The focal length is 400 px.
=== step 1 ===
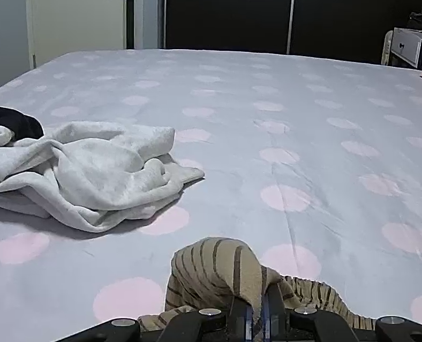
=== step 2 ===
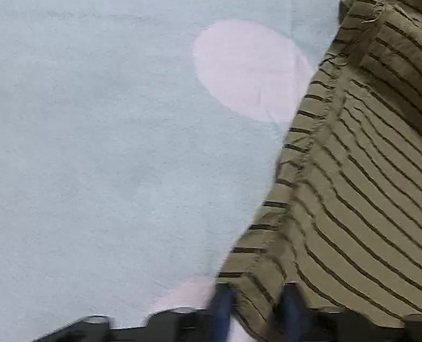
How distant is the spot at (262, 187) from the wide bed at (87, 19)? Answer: 129mm
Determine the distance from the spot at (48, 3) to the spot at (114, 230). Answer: 133mm
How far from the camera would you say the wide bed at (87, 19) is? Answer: 197mm
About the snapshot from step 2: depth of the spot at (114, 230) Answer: 160mm
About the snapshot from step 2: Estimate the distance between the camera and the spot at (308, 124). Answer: 197mm
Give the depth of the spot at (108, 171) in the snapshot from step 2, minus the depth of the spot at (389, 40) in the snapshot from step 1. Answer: -1956mm
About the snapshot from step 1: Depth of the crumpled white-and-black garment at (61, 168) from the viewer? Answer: 484mm
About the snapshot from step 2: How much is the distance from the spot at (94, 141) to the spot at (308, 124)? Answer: 105mm
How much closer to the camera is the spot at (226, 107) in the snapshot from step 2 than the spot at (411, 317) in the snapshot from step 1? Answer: 162mm
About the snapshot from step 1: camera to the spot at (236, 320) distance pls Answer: 105mm
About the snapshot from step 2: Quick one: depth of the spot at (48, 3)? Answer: 195mm
